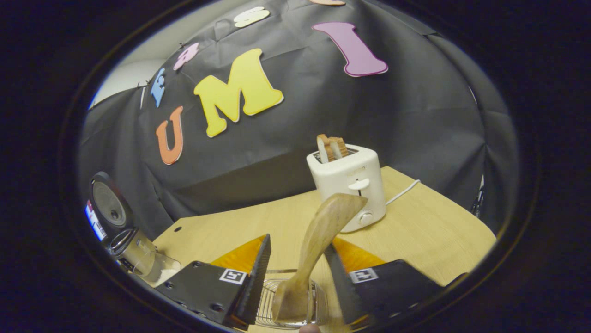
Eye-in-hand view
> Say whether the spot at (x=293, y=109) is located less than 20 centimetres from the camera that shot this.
No
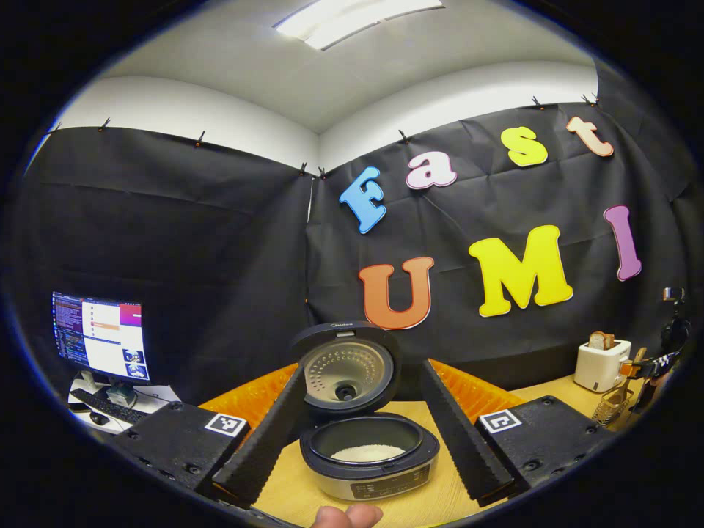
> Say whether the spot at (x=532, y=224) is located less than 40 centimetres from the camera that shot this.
No
